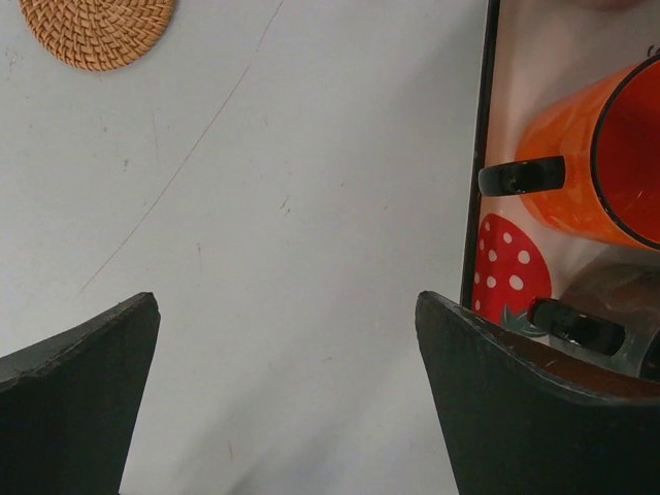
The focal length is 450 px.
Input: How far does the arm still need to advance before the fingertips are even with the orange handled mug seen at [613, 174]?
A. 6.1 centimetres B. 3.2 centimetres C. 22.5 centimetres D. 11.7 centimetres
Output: D
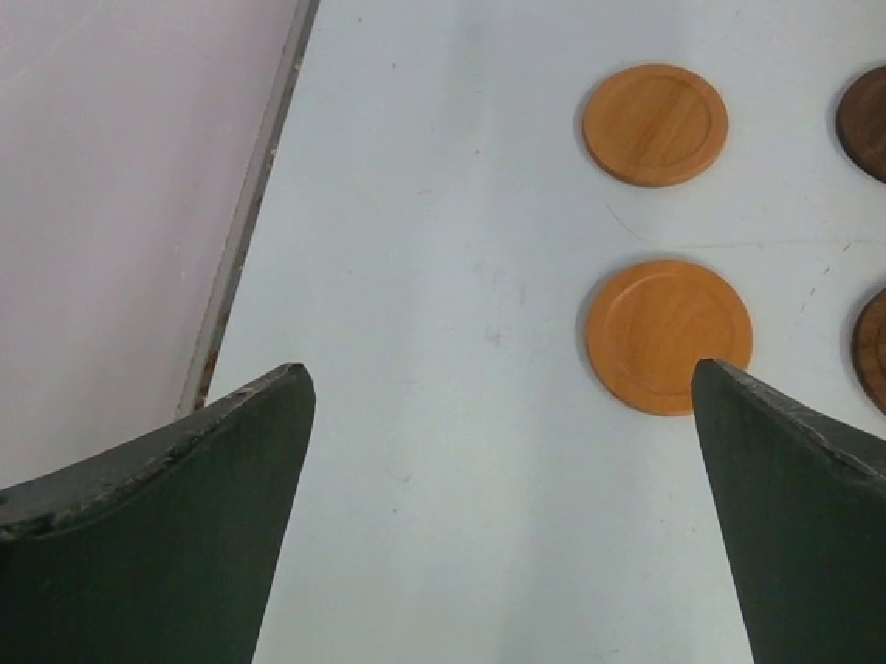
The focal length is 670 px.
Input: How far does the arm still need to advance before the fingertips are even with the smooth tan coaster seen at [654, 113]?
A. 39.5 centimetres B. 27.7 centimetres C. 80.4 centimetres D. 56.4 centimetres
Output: B
